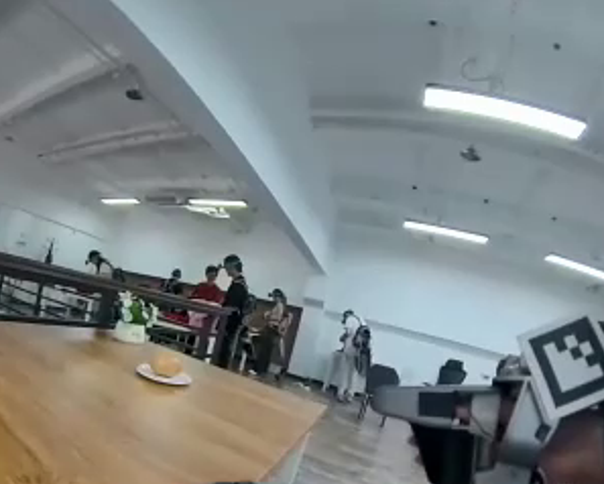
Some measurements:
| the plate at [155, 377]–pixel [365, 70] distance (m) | 3.4 |
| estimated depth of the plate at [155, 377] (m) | 0.7 |
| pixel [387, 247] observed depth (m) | 5.8 |
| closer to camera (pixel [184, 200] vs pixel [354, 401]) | pixel [354, 401] |
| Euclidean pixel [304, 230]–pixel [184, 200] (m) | 2.9 |
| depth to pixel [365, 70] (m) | 3.1 |
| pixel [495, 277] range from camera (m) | 5.4 |
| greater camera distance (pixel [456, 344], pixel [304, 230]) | pixel [456, 344] |
